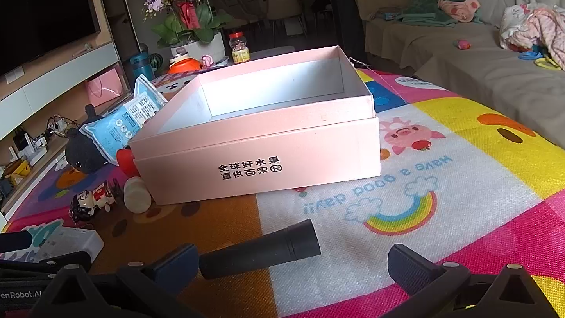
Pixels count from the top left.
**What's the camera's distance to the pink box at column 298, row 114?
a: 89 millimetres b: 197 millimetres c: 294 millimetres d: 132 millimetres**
b

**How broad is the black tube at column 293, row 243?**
17 millimetres

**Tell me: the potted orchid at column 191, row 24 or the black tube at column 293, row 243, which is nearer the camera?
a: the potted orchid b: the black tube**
b

